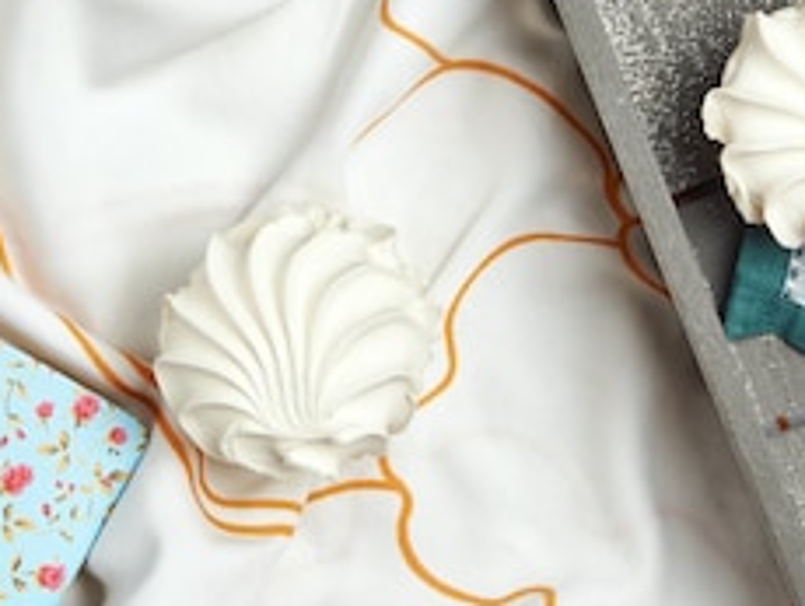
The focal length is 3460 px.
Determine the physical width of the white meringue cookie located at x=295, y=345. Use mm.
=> 69
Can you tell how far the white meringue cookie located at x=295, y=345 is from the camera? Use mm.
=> 866
